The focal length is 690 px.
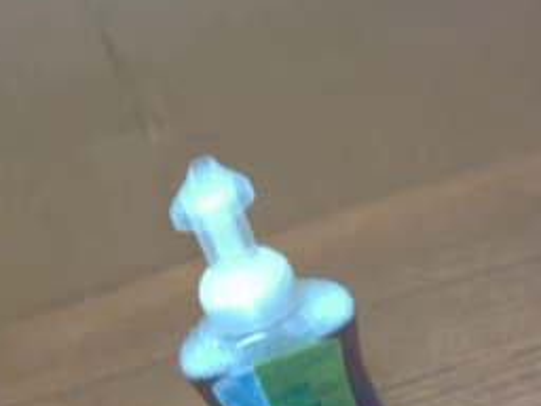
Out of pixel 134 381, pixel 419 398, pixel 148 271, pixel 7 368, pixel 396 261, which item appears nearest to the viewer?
pixel 419 398

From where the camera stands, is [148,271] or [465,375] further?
[148,271]

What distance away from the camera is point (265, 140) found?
1.962 ft

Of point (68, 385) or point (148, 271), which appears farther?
point (148, 271)

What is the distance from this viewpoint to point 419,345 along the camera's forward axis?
418 mm

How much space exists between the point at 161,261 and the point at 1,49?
0.764ft

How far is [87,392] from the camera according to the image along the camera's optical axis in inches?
19.20

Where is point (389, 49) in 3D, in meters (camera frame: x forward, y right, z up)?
(0.573, 0.092, 0.120)

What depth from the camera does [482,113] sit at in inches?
23.38

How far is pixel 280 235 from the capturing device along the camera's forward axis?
2.040 feet

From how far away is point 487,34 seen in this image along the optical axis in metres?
0.571

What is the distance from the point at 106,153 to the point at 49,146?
0.167ft

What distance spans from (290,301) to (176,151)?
328 mm

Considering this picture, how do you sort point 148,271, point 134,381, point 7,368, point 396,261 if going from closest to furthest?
1. point 134,381
2. point 396,261
3. point 7,368
4. point 148,271

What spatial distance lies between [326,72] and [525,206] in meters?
0.183

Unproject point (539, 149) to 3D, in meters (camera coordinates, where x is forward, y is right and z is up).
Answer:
(0.606, 0.220, 0.043)

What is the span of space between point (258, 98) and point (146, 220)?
5.90 inches

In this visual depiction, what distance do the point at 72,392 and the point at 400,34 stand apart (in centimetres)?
37.6

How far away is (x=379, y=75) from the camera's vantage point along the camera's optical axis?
580mm

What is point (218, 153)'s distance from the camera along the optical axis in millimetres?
601

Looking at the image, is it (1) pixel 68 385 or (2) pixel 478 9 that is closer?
(1) pixel 68 385

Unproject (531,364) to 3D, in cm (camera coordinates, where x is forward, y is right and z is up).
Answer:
(37.3, 13.5, -8.6)

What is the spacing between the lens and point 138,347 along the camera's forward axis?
0.523 metres
